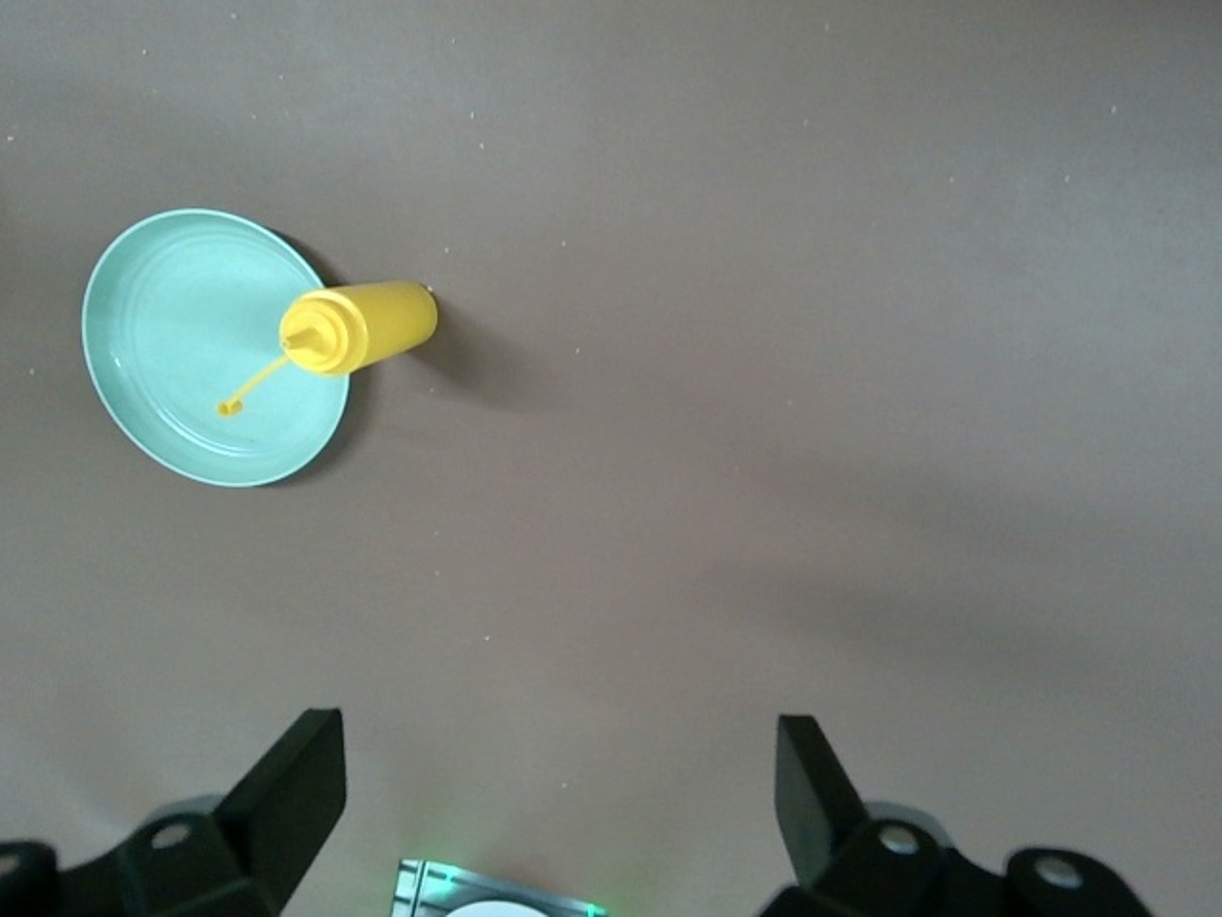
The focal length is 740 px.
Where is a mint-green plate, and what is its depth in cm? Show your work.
Position in the image: (188, 295)
Opposite edges: (173, 210), (247, 485)
Apparent size = √((247 − 173)² + (485 − 210)²) = 285 px
Real size ≈ 20.1 cm
Depth = focal length × real size ÷ apparent size = 740 × 20.1 ÷ 285 = 52.2 cm
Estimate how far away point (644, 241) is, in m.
0.508
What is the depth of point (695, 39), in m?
0.474
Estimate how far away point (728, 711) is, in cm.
60.2
